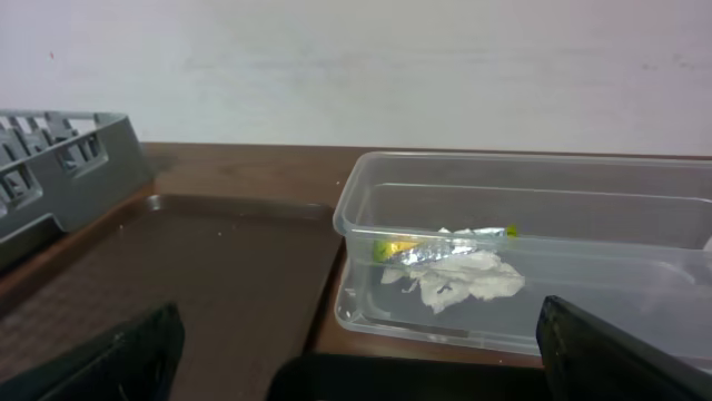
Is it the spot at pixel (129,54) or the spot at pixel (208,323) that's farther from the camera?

spot at pixel (129,54)

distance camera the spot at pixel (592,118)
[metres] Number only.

0.508

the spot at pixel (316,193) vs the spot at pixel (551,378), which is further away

spot at pixel (316,193)

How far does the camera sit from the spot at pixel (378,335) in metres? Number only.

0.288

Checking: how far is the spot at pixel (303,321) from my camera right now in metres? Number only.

0.304

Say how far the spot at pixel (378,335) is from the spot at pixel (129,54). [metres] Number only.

0.619

